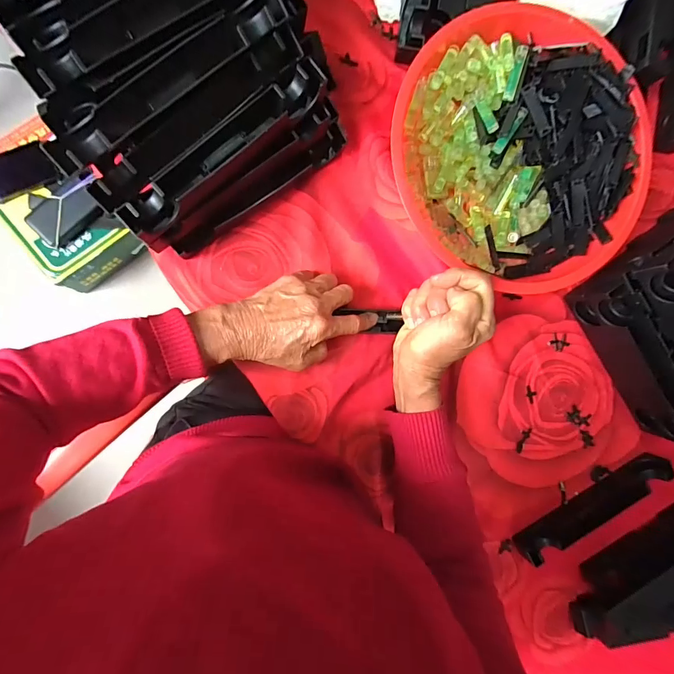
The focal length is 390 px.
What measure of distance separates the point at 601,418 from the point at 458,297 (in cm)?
29.0

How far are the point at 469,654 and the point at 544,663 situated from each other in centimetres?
35.3

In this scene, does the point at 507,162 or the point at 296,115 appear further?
the point at 507,162

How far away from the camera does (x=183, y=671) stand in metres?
0.144

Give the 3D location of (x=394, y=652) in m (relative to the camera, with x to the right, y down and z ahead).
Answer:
(0.030, 0.167, 0.197)

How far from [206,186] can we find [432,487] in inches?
12.72

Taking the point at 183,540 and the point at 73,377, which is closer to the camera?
the point at 183,540

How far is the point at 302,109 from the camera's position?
13.24 inches

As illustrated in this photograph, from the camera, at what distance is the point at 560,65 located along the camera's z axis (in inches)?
14.57

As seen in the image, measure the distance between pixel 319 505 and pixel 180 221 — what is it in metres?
0.263

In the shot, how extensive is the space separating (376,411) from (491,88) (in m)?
0.330

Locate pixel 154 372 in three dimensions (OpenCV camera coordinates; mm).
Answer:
(-146, 29, 301)

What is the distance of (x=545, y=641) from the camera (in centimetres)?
45.8

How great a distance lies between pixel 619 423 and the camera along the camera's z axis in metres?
0.473

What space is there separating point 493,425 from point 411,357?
16.6 cm

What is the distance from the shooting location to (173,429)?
46.2 centimetres

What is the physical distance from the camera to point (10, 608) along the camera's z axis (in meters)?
0.145

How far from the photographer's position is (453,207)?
410 mm

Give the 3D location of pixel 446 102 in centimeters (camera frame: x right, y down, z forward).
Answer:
(10.1, -21.8, 37.3)

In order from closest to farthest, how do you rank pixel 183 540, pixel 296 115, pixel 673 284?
pixel 183 540 < pixel 296 115 < pixel 673 284

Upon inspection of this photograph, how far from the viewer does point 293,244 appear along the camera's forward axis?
39.9 centimetres

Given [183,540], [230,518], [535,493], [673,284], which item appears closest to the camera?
[183,540]

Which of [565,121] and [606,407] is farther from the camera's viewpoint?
[606,407]
